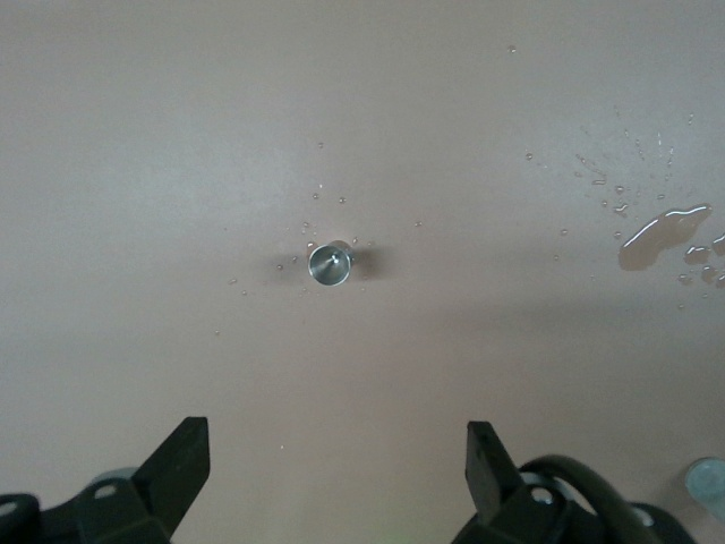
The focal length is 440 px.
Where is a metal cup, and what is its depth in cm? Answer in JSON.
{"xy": [331, 261], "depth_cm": 51.6}
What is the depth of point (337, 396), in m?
0.653
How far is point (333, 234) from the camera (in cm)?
61.9
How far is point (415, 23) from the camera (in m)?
0.578
